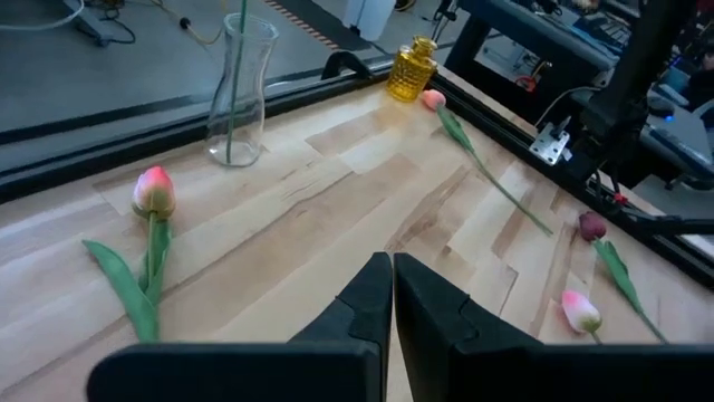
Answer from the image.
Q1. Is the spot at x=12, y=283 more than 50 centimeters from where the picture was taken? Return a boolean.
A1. false

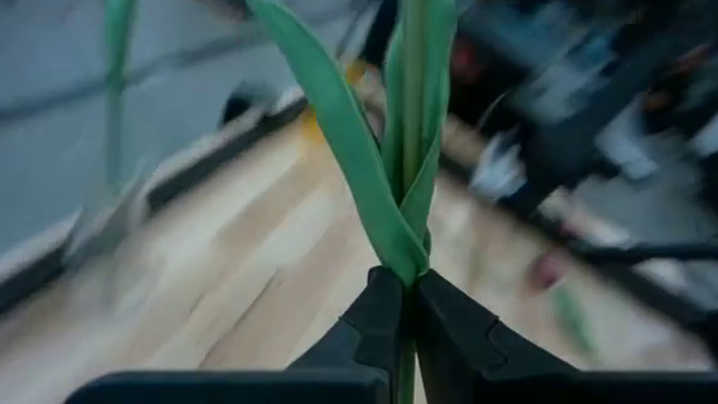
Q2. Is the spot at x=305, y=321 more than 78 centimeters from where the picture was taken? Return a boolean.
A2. false

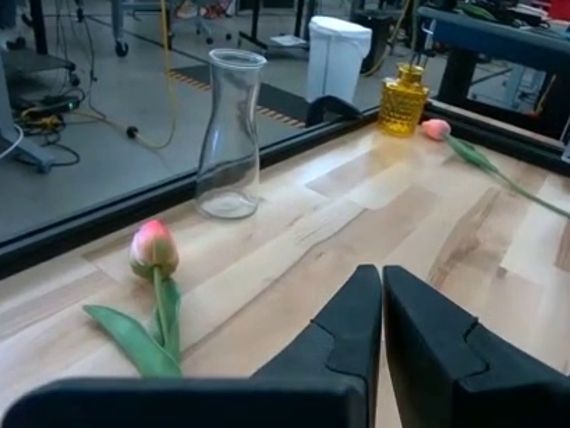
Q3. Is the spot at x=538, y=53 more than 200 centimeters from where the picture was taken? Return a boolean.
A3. false

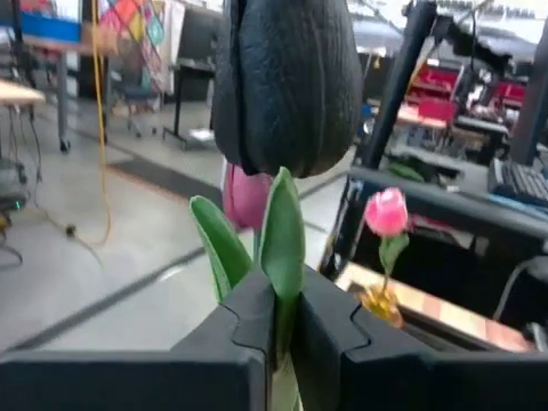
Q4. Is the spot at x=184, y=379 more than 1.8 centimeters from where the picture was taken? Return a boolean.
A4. true

